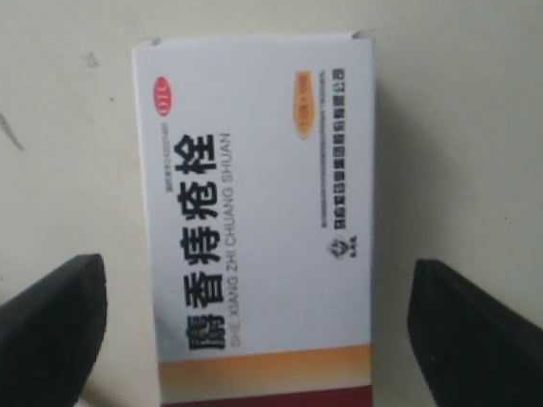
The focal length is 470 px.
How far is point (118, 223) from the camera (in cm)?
14.6
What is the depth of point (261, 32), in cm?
14.0
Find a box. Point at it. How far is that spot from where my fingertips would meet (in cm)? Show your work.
Where the fingertips would meet: at (266, 291), depth ≈ 12.0 cm
Box: at (257, 198), depth ≈ 11.6 cm
Ahead = object depth − fingertip depth = 11.6 − 12.0 = -0.4 cm
Right of the fingertips ≈ -0.2 cm
Down from the fingertips ≈ -2.4 cm
Distance = √(ahead² + right² + down²) = √((-0.4)² + (-0.2)² + (-2.4)²) = 2.4 cm
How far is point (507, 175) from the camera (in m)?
0.15
